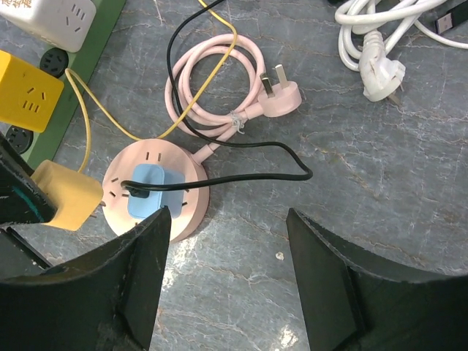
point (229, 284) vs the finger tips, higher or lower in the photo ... lower
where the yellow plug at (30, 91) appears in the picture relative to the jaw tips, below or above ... above
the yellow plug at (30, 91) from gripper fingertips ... 9.7 in
